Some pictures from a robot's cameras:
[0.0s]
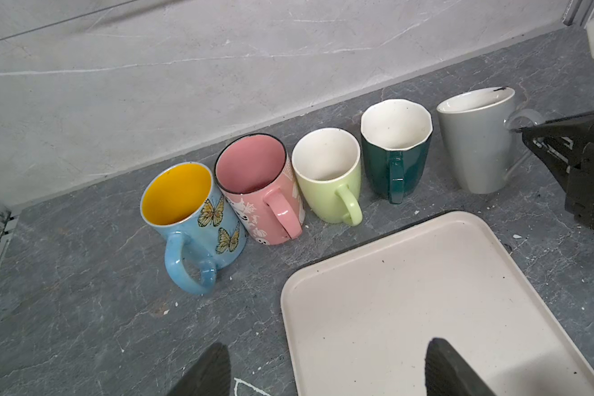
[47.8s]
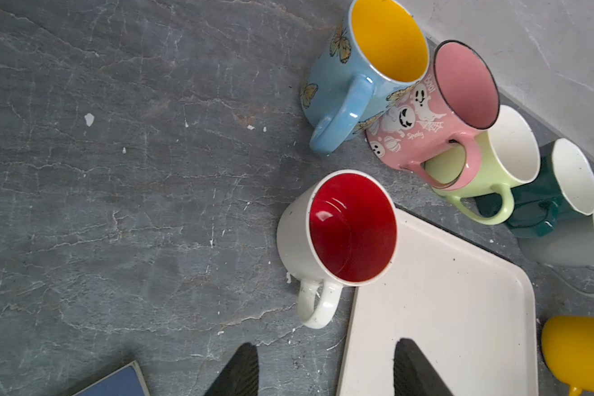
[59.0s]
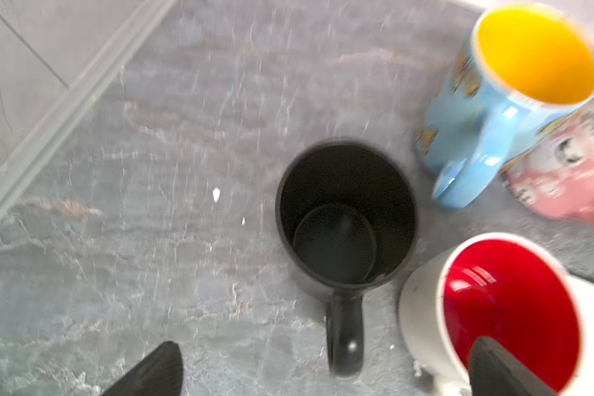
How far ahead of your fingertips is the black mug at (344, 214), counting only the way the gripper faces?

16.0 centimeters

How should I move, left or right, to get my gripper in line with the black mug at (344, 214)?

right

